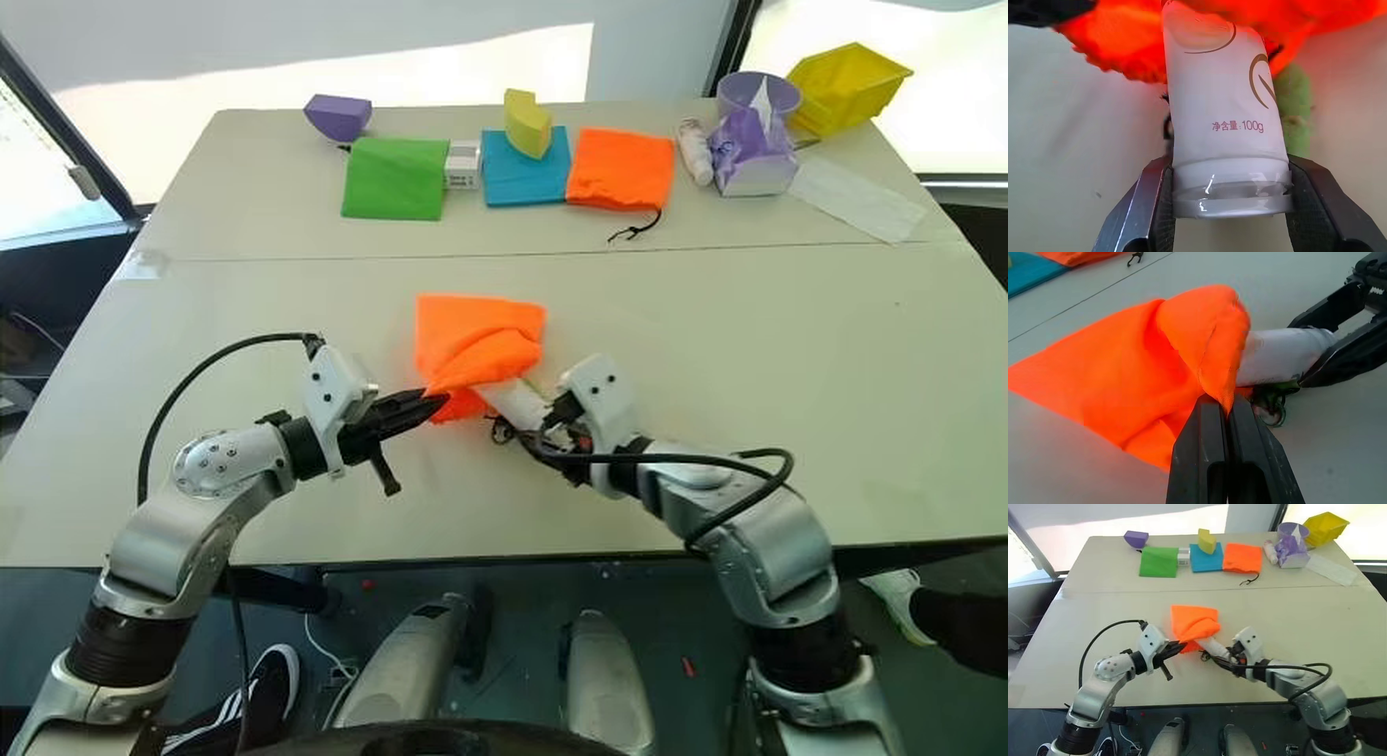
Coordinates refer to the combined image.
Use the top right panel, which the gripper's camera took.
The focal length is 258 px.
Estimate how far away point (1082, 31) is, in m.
0.122
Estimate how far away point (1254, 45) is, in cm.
9.3
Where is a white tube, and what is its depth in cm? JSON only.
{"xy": [1222, 121], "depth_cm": 8.1}
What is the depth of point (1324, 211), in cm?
6.3
